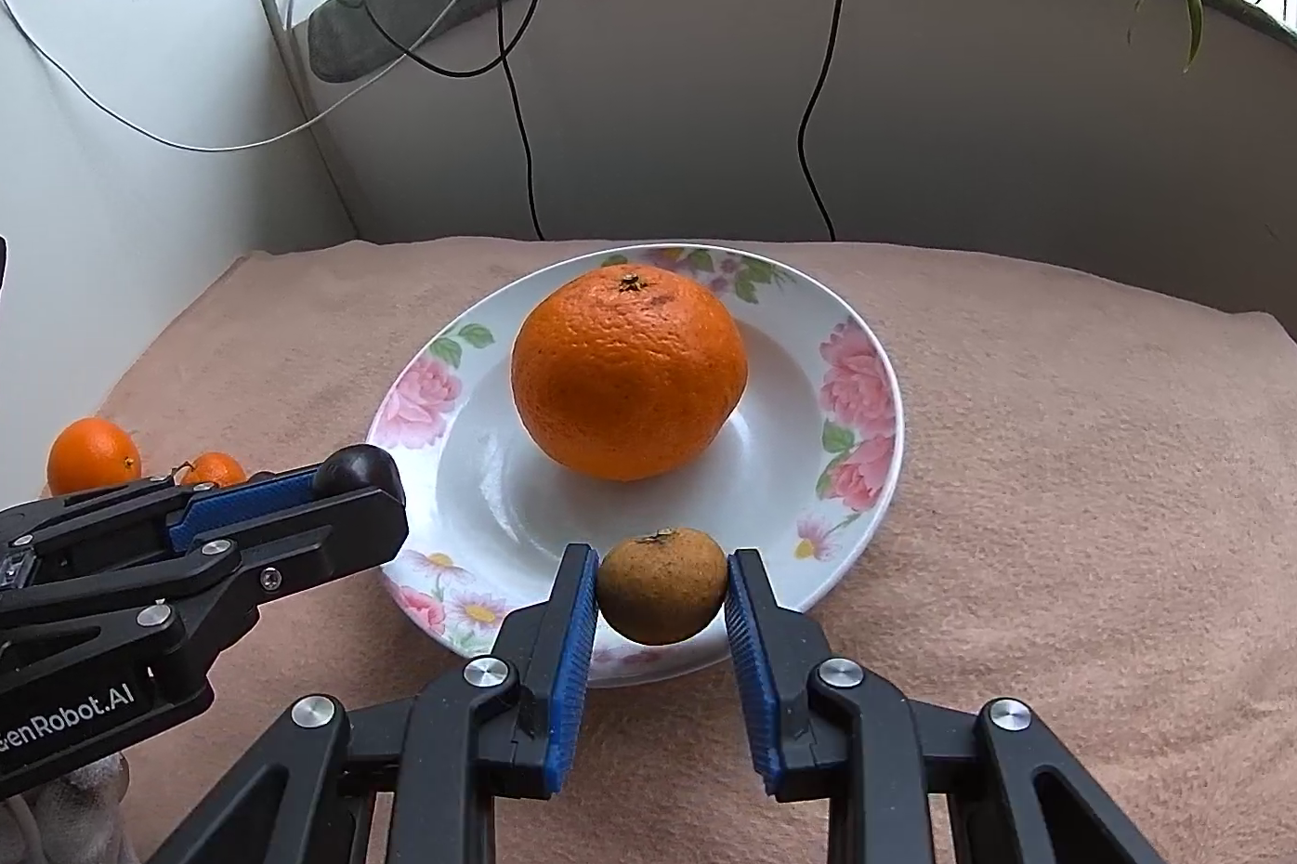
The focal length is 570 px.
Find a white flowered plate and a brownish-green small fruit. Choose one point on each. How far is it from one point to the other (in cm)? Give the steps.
White flowered plate: at (856, 446), depth ~ 16.2 cm
Brownish-green small fruit: at (662, 585), depth ~ 10.9 cm
Difference in the image plane ~ 6.3 cm
Depth difference = 16.2 - 10.9 = 5.3 cm
Total distance = sqrt(difference in the image plane**2 + depth difference**2) = sqrt(6.3**2 + 5.3**2) = 8.2 cm
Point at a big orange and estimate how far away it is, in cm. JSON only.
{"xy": [628, 373], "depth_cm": 15.7}
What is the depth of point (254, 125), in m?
0.405
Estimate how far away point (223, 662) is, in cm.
16.3
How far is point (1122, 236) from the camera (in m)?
0.316
